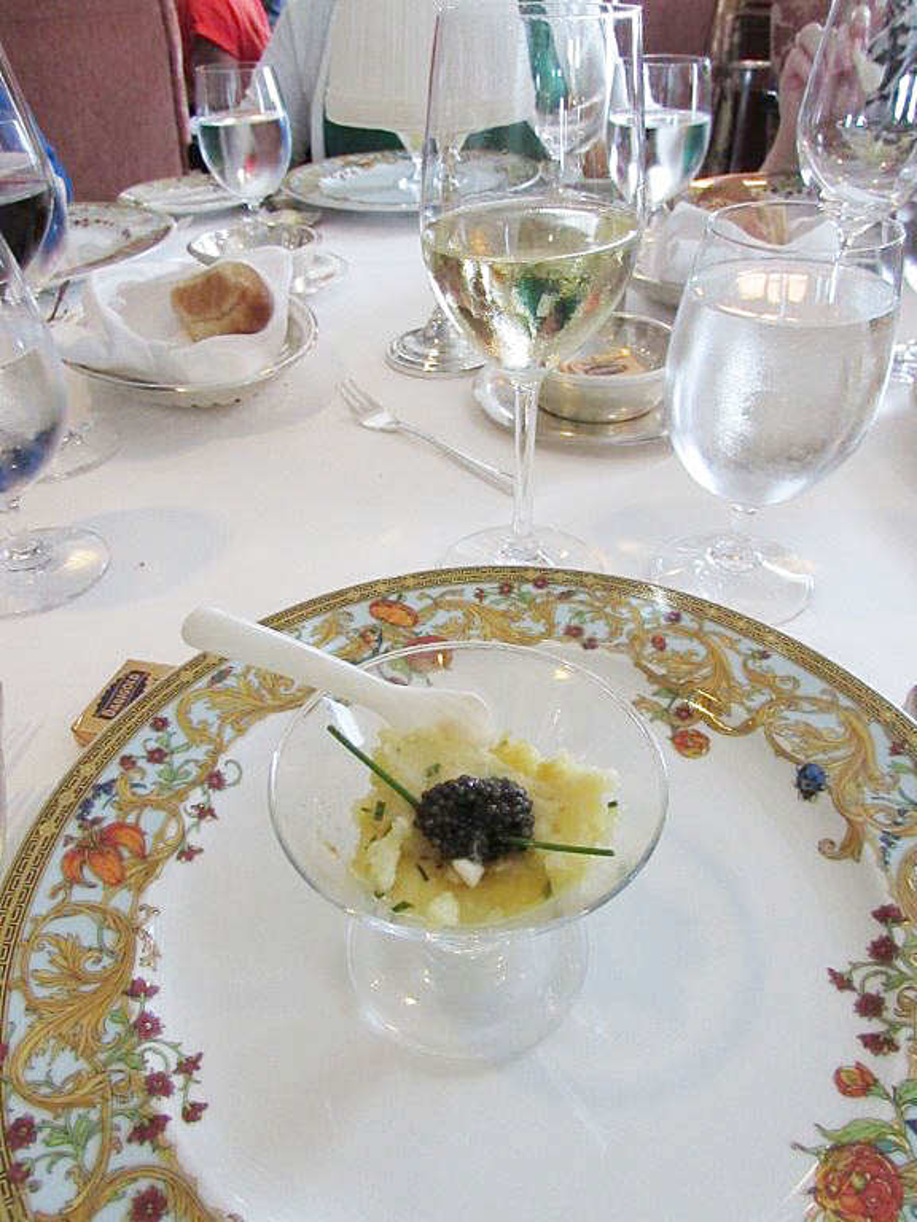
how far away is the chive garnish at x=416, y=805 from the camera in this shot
Estimated at 13.0 in.
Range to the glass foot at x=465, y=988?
The camera is 12.6 in from the glass foot at x=465, y=988.
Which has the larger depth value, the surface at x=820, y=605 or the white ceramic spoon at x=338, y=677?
The farther one is the surface at x=820, y=605.
